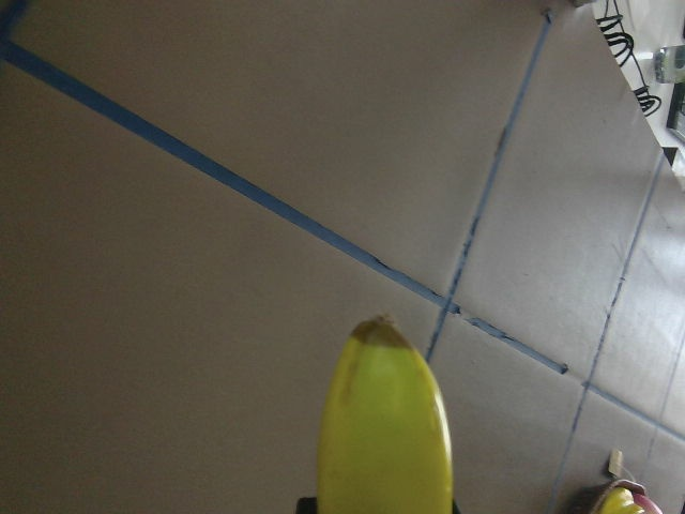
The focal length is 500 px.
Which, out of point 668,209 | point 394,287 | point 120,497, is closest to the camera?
point 120,497

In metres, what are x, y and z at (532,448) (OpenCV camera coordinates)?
(0.293, 0.291, 0.769)

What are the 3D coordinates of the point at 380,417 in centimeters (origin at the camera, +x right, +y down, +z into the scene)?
(1.0, 4.3, 13.5)

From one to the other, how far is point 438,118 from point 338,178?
134 millimetres

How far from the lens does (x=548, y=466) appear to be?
2.698 feet

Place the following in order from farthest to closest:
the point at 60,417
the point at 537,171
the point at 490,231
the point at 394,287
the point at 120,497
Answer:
the point at 537,171 > the point at 490,231 > the point at 394,287 > the point at 120,497 > the point at 60,417

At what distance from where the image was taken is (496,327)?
0.627 metres

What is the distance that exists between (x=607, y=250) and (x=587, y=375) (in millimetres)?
218

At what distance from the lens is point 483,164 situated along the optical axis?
54.2 cm

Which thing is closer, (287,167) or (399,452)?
(399,452)

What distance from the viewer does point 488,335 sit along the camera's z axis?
619 millimetres

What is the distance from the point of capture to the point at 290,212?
38.7 centimetres

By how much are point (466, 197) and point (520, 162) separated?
108 mm

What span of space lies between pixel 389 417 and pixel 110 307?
23.7 cm

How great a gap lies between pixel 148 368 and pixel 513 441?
0.572 m

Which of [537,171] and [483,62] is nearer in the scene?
[483,62]

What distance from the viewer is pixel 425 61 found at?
45.2 centimetres

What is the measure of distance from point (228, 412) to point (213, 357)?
0.050 m

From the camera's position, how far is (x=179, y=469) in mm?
366

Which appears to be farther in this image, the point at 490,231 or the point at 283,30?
the point at 490,231

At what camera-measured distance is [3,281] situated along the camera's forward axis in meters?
0.271

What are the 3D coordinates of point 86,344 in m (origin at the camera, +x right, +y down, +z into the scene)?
(-0.158, 0.052, 0.306)

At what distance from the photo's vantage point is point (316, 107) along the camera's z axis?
0.383 m
